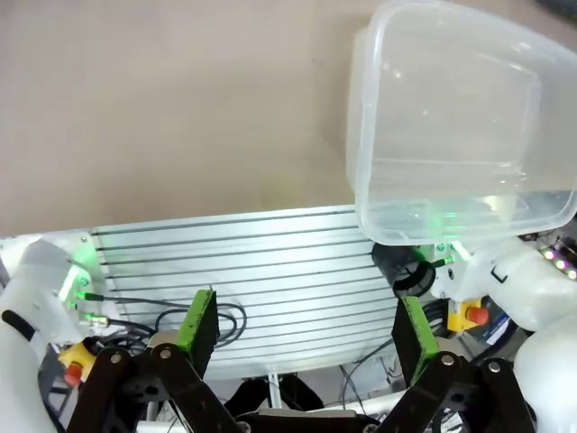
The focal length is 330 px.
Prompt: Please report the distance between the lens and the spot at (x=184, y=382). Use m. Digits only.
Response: 0.086

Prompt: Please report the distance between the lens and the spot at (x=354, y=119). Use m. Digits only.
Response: 0.316

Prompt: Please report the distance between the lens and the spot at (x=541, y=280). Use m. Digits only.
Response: 0.376

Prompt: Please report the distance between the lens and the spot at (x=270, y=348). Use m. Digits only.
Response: 0.672

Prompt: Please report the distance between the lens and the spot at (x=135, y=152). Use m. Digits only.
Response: 0.304

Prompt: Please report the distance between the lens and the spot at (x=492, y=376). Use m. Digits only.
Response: 0.082

